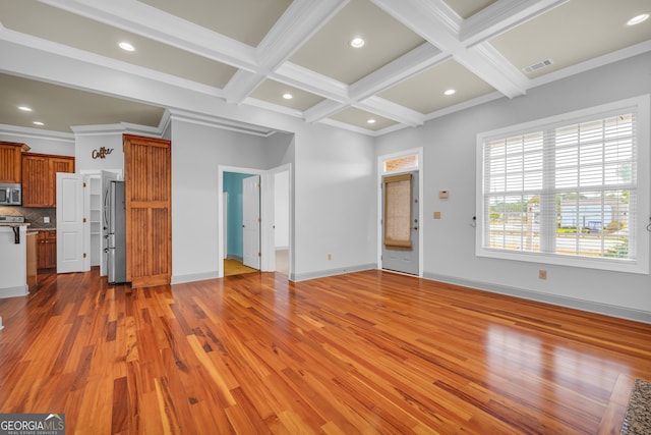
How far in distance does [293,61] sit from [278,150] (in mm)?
2274

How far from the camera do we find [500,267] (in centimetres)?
418

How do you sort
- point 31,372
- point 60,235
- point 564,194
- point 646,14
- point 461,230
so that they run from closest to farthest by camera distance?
point 31,372 → point 646,14 → point 564,194 → point 461,230 → point 60,235

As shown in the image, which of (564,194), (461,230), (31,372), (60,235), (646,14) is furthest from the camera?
(60,235)

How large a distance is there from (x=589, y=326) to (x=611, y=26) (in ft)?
10.00

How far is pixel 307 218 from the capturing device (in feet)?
17.1

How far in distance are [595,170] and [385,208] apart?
334 cm

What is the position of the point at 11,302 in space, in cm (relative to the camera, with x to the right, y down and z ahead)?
(-415, 112, 366)

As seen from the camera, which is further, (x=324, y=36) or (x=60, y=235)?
(x=60, y=235)

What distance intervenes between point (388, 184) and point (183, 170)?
157 inches

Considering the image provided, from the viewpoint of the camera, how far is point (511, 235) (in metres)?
4.14

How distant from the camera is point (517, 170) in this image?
4105mm

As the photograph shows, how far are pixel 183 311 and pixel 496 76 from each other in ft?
16.1

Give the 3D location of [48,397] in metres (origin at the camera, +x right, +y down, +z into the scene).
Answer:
(-1.77, 1.15, 1.77)

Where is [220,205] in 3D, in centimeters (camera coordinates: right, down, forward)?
(-197, -23, 519)

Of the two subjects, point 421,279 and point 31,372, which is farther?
point 421,279

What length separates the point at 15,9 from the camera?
8.27ft

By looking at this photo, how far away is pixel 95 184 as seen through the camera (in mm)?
6121

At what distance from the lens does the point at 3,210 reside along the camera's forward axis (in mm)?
5879

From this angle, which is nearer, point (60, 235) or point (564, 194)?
point (564, 194)

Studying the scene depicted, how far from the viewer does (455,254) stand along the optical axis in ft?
15.6

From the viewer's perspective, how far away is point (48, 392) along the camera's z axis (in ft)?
5.98

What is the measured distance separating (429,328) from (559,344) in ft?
3.67
